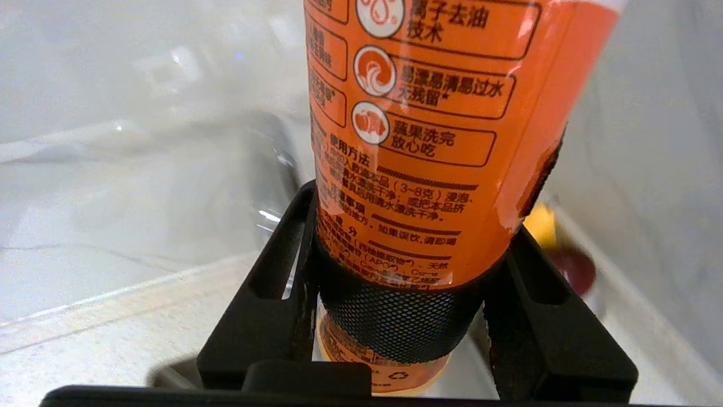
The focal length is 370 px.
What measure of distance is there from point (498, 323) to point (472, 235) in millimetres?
30

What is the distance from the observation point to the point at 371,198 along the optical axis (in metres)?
0.063

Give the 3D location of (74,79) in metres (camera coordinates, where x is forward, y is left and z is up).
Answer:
(0.326, 0.259, 0.116)

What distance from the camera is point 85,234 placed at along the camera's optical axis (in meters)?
0.435

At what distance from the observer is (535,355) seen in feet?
0.213

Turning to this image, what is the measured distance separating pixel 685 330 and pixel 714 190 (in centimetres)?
16.8

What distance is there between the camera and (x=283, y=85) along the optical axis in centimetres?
38.2

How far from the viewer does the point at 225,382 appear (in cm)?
6.0

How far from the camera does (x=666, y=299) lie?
16.70 inches

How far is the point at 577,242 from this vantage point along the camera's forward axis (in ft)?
1.779

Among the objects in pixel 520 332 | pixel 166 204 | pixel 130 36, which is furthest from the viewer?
pixel 166 204

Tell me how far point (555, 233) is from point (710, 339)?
0.718 ft

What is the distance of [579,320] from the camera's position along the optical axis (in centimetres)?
6.9

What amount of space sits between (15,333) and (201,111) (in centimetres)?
43.4

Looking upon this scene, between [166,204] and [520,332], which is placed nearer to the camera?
[520,332]

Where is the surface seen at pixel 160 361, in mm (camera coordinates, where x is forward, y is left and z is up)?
(491, 273, -207)

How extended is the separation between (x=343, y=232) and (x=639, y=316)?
0.542m

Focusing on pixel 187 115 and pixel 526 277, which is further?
pixel 187 115

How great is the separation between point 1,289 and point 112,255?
0.448 ft

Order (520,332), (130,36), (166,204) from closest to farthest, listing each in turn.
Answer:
(520,332) → (130,36) → (166,204)

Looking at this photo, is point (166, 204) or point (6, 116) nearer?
point (6, 116)

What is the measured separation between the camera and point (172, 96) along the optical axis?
360 mm

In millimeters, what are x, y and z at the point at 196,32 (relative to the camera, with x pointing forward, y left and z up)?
(330, 150, 160)
